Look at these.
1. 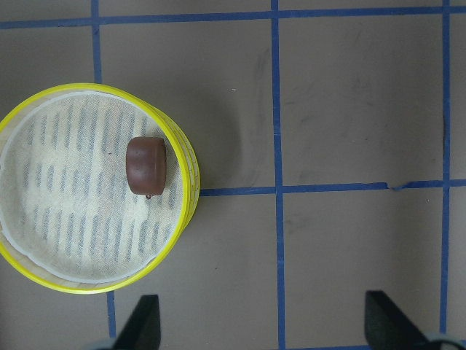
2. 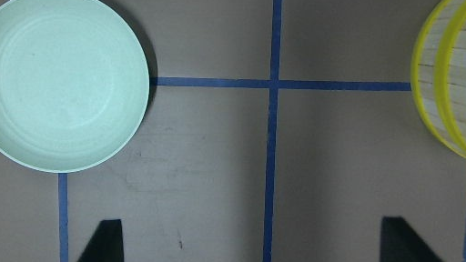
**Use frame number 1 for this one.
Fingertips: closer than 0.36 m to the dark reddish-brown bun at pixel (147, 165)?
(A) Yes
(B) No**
(A)

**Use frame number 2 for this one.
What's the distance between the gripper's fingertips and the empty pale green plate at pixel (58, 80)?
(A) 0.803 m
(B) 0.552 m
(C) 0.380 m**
(C)

